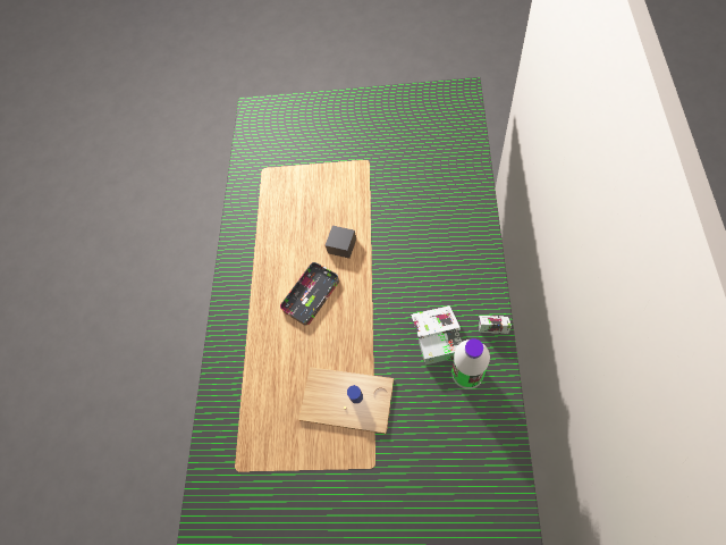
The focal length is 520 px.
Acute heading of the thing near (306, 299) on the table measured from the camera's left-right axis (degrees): 57
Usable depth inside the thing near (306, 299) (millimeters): 17
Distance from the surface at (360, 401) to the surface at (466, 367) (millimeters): 224
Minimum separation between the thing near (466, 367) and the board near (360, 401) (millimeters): 112
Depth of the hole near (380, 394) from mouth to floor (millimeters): 5
